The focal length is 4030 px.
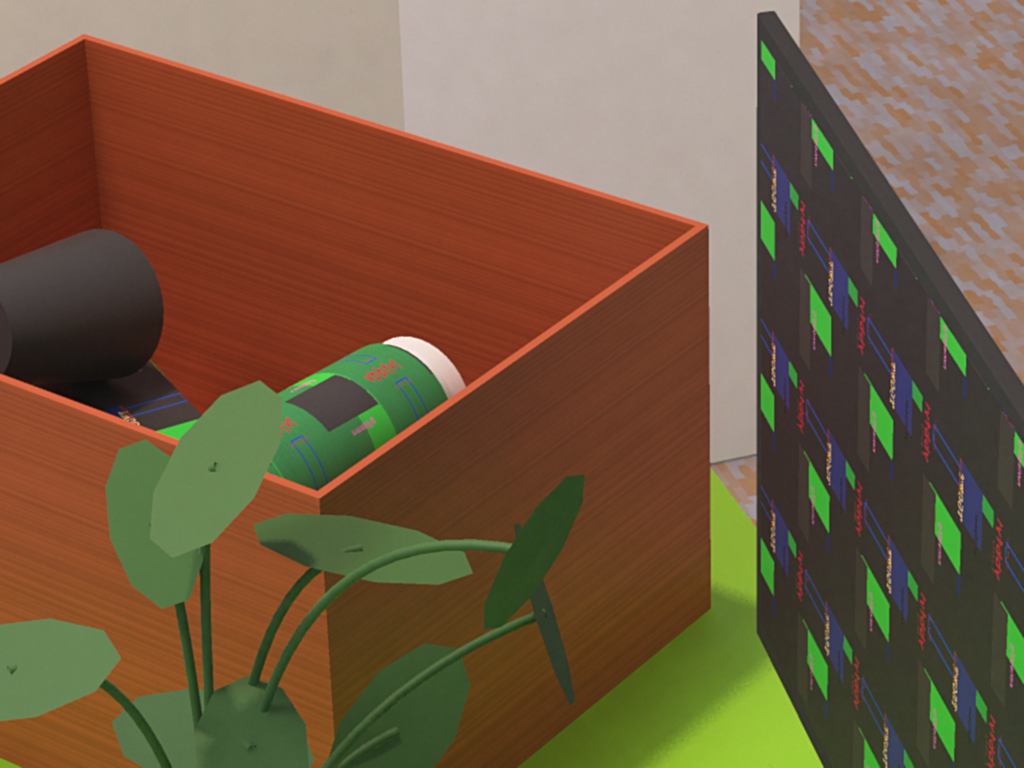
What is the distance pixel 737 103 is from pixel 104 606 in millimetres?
1860

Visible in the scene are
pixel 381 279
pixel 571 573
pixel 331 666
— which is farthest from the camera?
pixel 381 279

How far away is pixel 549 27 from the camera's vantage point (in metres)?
3.533

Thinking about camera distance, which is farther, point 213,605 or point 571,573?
point 571,573

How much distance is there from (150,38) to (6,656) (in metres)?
1.141

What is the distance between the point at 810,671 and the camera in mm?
1755

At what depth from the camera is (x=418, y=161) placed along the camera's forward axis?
2029mm

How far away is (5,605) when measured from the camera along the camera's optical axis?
1.895 metres

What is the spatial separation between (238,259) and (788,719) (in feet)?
1.329

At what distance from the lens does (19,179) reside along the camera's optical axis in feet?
6.982

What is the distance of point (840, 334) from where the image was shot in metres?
1.627

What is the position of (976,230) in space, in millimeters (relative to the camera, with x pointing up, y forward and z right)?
(160, 4210, 485)

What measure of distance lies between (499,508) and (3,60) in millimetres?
830

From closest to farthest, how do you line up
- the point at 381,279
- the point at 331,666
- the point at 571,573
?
the point at 331,666
the point at 571,573
the point at 381,279

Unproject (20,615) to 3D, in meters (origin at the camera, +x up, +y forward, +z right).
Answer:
(-0.109, 1.892, -0.231)

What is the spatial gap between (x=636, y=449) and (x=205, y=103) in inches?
12.92

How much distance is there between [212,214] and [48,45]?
0.476m

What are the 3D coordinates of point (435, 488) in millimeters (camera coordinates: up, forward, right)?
(-47, 1802, -34)

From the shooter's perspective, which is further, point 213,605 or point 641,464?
point 641,464

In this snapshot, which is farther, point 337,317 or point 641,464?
point 337,317

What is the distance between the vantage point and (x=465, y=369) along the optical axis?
6.800 ft

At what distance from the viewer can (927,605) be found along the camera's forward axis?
1552mm

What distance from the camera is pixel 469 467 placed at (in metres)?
1.820
